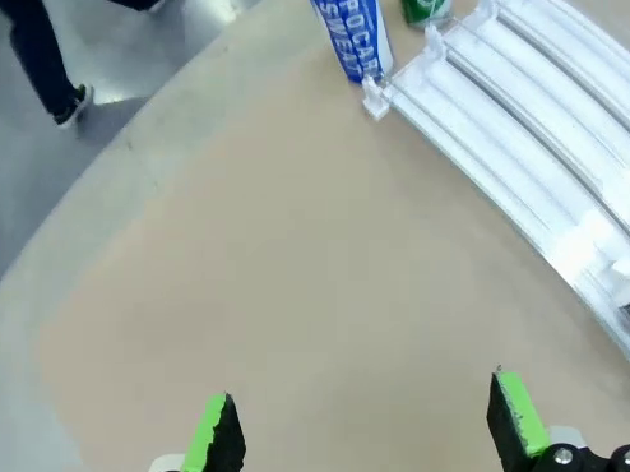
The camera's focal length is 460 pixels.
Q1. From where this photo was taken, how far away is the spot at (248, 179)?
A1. 44.1 centimetres

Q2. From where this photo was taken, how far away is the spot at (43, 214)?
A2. 172.1 centimetres

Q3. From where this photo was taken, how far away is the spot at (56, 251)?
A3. 164.5 centimetres

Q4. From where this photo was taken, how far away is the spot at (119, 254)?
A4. 47.2 centimetres

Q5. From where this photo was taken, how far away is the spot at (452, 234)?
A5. 37.4 centimetres

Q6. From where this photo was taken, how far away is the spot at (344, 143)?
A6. 41.8 centimetres

